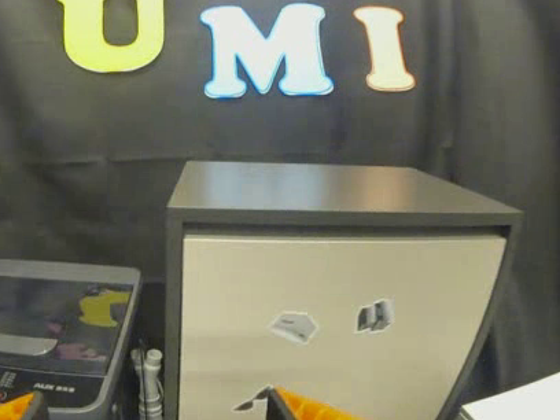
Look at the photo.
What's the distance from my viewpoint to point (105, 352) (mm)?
496 mm
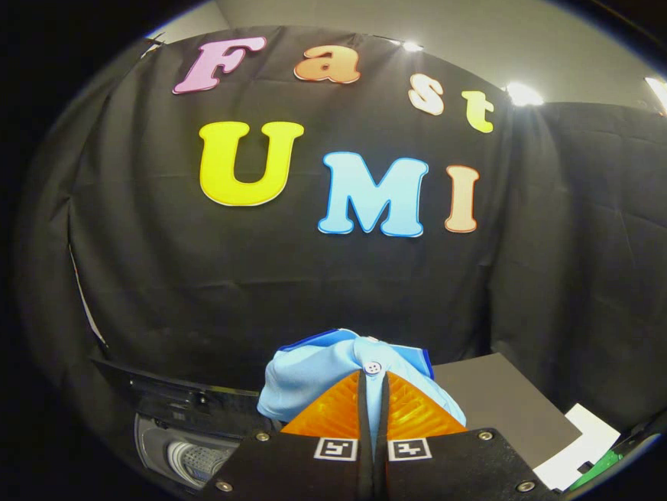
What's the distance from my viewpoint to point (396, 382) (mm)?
112 mm
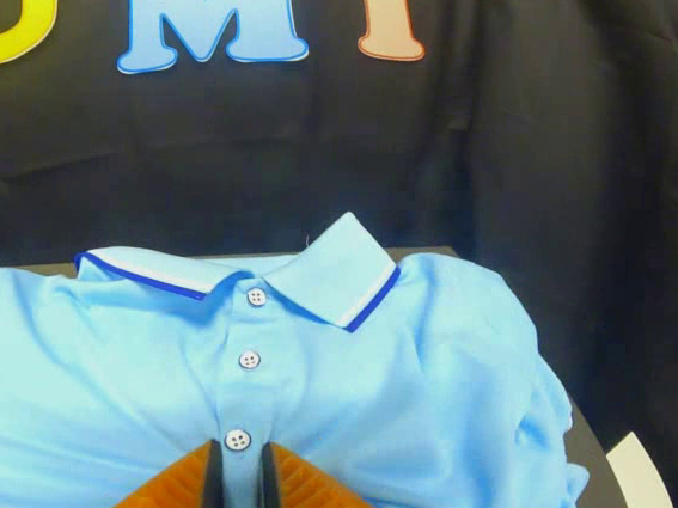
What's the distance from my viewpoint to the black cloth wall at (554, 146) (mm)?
706 mm
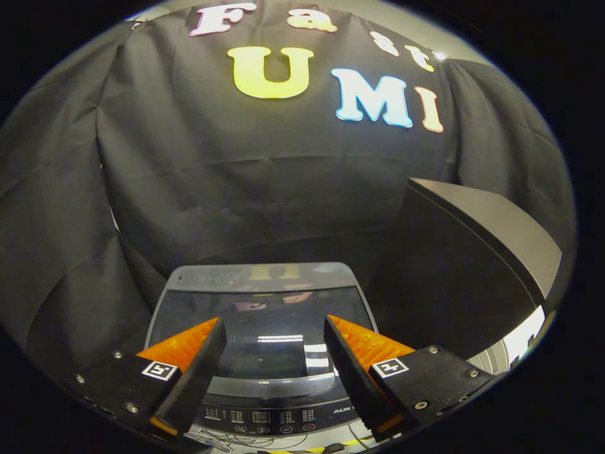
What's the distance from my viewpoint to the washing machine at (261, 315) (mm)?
299 mm
